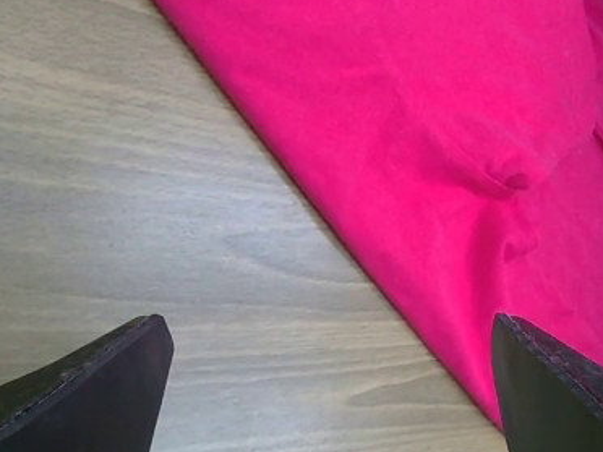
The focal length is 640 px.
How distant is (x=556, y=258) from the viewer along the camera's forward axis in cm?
35.8

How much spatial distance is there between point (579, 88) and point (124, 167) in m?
0.278

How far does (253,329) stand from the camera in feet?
0.844

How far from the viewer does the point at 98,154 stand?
0.744 feet

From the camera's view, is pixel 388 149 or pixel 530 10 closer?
pixel 388 149

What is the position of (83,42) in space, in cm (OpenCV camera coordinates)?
(-7.4, -6.2, 22.6)

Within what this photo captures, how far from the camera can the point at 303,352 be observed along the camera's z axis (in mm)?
270

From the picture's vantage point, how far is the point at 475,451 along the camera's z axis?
1.076ft

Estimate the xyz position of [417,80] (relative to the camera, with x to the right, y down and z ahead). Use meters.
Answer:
(0.055, -0.068, 0.298)

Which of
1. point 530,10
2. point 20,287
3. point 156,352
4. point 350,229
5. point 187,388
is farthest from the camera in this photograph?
point 530,10

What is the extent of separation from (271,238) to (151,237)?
0.166 ft

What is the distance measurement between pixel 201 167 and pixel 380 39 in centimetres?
10.3

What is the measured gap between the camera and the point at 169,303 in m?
0.238

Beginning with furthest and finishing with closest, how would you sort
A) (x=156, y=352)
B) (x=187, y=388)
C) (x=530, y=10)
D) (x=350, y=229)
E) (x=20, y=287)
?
(x=530, y=10), (x=350, y=229), (x=187, y=388), (x=20, y=287), (x=156, y=352)

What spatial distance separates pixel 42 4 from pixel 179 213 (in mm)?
82

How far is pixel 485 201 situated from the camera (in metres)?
0.325

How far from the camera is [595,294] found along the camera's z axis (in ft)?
1.275

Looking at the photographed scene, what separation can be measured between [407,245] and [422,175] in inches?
1.37

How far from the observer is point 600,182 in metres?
0.395

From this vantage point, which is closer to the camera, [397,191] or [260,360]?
[260,360]

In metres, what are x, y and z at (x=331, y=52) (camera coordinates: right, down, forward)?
(0.013, -0.073, 0.272)

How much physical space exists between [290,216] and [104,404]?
6.29 inches

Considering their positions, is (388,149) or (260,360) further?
(388,149)
